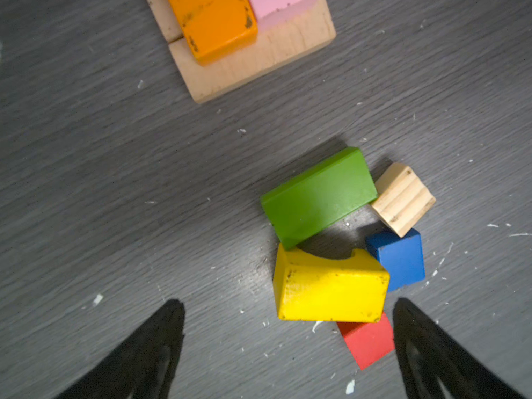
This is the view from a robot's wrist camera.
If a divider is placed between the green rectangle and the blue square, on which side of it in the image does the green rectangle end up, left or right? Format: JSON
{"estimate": "left"}

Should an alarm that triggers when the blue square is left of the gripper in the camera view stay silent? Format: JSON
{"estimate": "yes"}

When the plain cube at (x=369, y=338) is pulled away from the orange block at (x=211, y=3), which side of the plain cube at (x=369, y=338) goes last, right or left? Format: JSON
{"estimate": "left"}

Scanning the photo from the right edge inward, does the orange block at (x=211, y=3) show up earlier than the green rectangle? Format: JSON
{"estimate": "no"}

